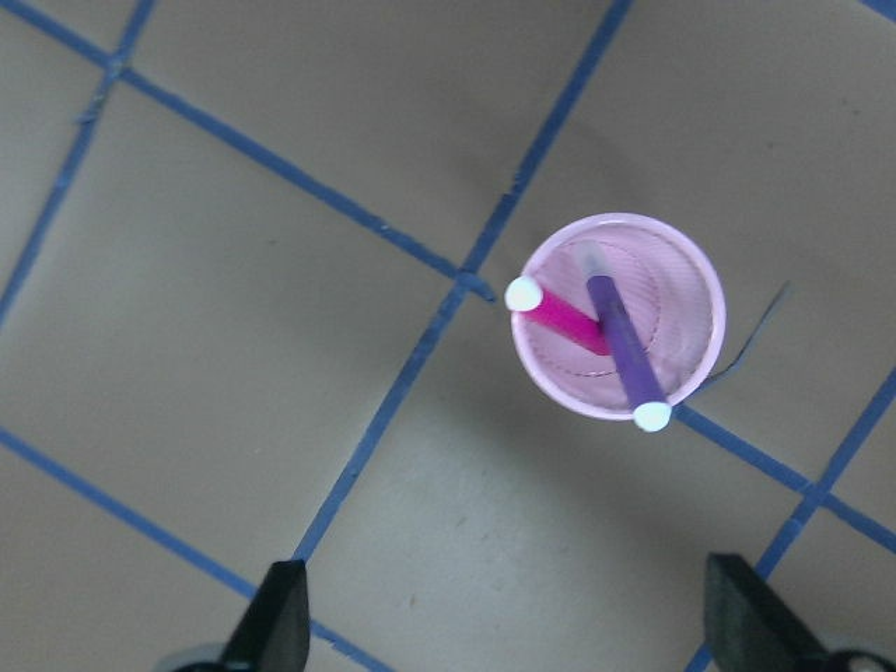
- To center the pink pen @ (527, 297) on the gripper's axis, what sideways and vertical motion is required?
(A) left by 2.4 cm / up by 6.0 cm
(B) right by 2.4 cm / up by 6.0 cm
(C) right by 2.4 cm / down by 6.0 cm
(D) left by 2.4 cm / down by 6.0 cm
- B
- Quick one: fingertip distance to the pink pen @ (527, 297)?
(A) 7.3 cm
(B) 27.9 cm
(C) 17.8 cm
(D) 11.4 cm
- C
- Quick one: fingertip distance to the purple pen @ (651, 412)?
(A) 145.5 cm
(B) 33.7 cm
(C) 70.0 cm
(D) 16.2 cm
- D
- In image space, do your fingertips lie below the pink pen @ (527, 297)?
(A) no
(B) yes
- B
